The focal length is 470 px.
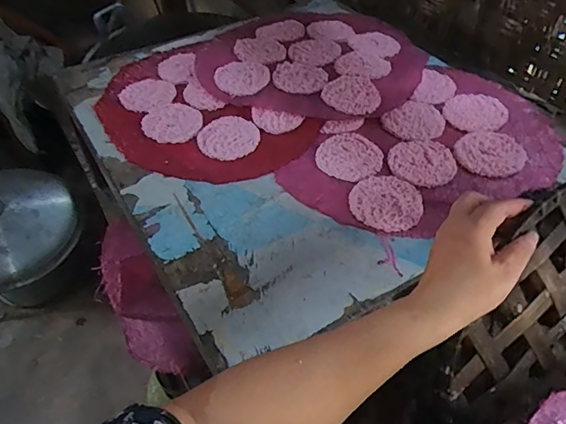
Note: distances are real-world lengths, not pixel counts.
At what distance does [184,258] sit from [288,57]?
390mm

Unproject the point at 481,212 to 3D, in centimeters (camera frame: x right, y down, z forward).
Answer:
(15.5, 0.0, 36.4)

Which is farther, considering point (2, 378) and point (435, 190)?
point (2, 378)

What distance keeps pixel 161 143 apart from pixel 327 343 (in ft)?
1.226

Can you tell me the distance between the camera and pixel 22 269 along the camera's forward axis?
4.223 ft

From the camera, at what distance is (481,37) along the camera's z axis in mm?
869

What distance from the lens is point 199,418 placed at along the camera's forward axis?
312mm

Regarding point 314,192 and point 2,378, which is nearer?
point 314,192

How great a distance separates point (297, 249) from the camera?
1.590 ft

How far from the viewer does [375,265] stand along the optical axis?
1.519 feet

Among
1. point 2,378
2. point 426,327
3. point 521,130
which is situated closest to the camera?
point 426,327

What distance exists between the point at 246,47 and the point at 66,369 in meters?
1.213

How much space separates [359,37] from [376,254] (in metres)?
0.429

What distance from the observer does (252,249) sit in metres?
0.485

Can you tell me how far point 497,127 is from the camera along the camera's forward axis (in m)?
0.599

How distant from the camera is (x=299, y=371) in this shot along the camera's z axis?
32.4cm

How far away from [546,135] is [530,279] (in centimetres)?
27.6

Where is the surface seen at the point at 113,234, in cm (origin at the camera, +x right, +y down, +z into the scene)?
(-29.5, 3.9, 80.9)

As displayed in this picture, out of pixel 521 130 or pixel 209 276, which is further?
pixel 521 130

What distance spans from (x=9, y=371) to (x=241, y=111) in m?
1.267

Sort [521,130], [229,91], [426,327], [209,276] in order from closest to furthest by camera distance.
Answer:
[426,327], [209,276], [521,130], [229,91]

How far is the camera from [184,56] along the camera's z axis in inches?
28.71

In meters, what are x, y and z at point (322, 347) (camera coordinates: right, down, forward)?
(0.029, 0.098, 0.337)
